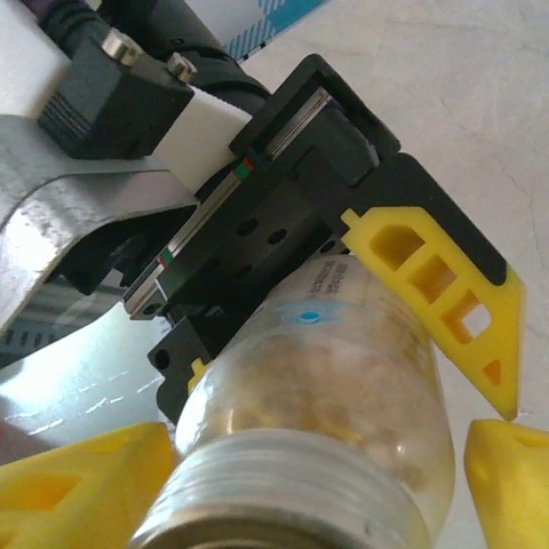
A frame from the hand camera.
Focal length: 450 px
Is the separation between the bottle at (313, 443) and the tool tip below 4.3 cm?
yes

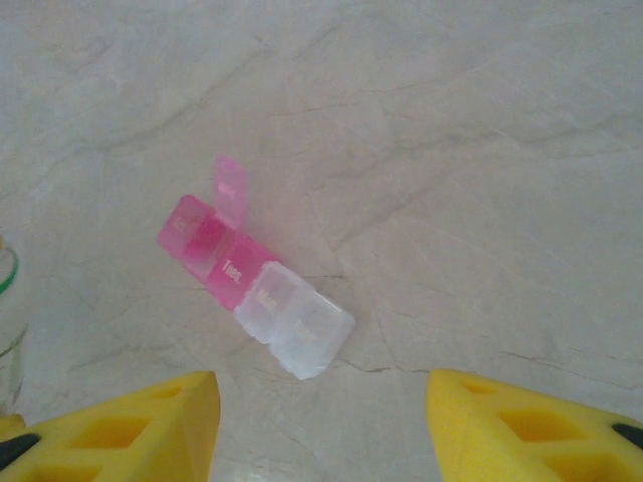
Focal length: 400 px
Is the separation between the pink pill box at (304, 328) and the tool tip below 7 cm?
no

